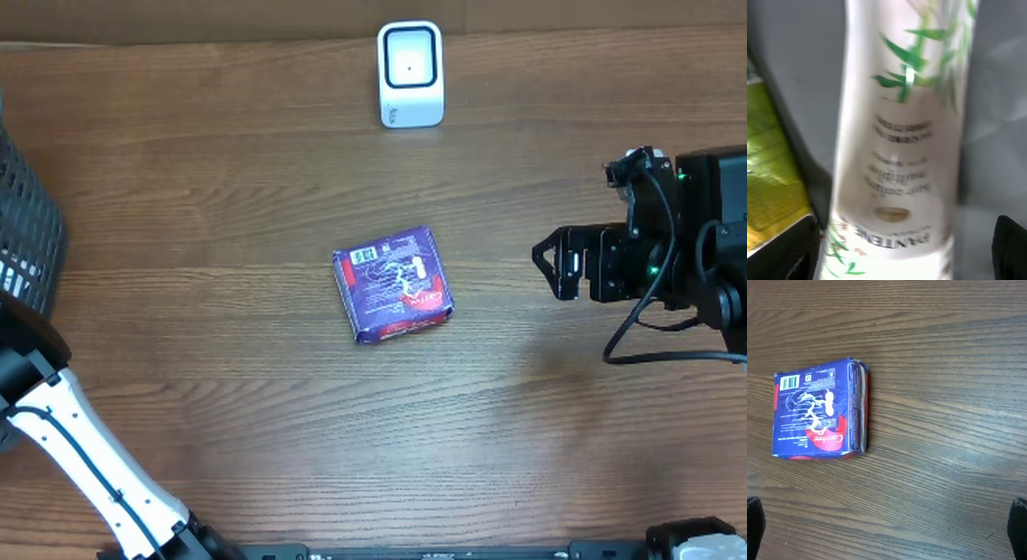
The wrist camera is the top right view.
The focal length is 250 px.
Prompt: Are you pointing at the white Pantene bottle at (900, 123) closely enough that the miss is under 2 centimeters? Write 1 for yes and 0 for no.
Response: 0

